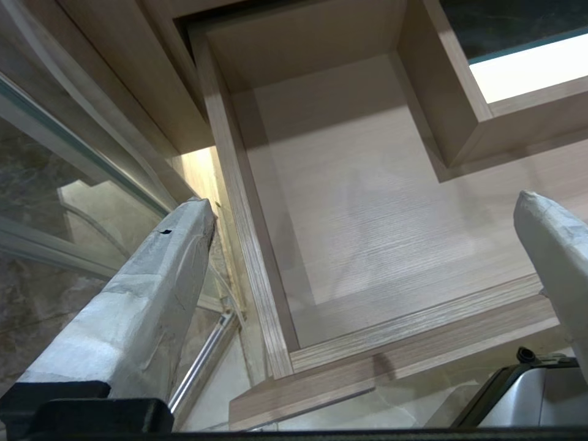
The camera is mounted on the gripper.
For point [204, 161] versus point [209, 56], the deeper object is point [204, 161].
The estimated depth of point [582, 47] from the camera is 22.5in.
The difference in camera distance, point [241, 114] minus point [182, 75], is 3.7in.
